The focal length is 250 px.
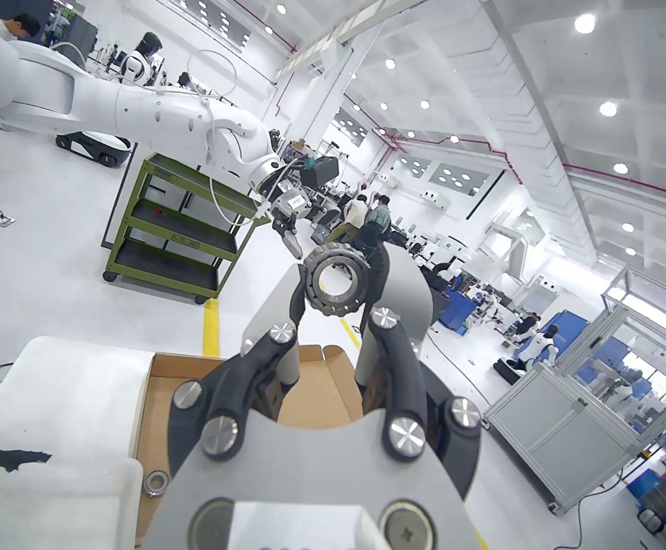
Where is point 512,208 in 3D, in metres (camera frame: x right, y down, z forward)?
(4.395, -1.333, 5.650)

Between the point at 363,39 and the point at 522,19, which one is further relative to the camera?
the point at 363,39

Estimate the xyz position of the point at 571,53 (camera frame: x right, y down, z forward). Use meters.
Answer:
(2.723, -2.342, 2.381)

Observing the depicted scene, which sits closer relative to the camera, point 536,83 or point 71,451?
point 71,451

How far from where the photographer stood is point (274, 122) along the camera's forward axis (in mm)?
5929

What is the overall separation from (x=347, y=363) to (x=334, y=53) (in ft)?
16.767

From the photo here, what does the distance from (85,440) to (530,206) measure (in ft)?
24.778

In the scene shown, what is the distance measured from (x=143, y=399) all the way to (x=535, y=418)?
2787 millimetres

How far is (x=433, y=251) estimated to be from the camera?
342.4 centimetres

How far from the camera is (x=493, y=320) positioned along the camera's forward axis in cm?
592.1

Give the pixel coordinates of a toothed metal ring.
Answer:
[338, 286]

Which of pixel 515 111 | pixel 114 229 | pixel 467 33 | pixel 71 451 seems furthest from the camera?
pixel 515 111

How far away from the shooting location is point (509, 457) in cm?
200.7

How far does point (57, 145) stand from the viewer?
2196 mm

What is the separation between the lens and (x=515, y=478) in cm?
179.6

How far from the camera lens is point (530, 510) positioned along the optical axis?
1.557m

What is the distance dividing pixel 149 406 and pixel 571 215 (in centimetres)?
684.7

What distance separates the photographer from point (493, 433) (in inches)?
85.71
